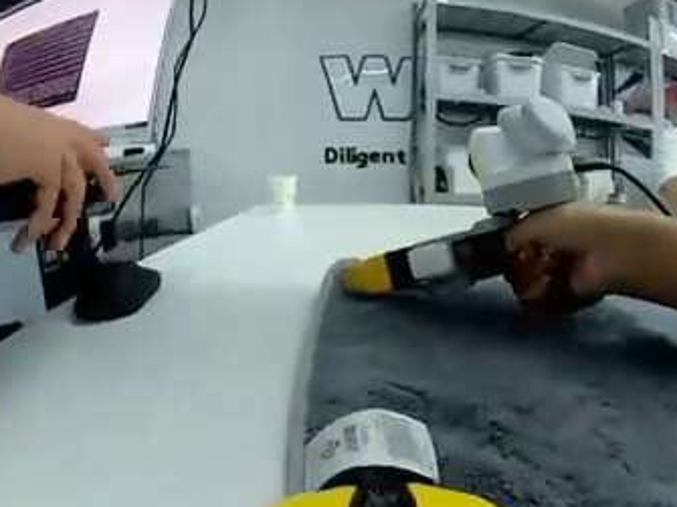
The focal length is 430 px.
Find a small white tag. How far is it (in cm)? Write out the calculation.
Pixel: (370, 439)
Endpoints: (305, 452), (430, 444)
Span in the image = sqrt((430 - 305)**2 + (452 - 444)**2) = 125 px
True span ~ 4.4 cm
Distance from the camera = focal length * true span / span in the image = 430 * 4.4 / 125 = 15.1 cm
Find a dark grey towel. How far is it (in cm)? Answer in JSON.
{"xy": [657, 445], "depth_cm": 14.2}
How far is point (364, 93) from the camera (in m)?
2.606
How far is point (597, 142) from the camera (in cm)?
276.1
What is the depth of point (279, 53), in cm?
239.1
